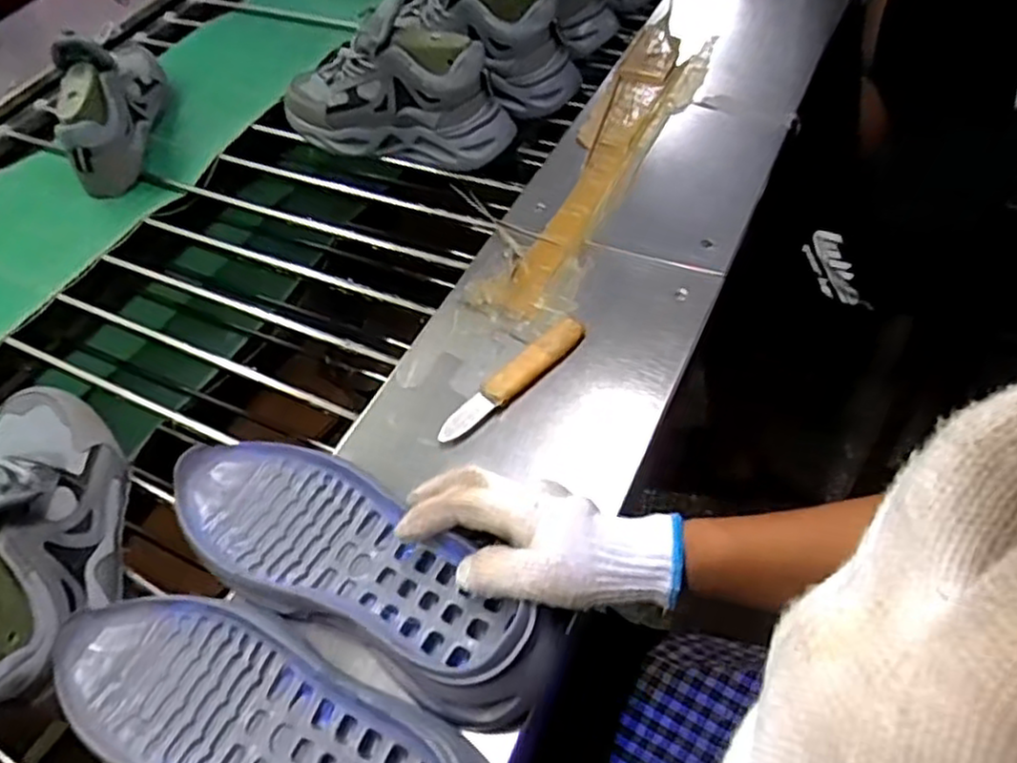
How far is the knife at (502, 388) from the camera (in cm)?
61.6
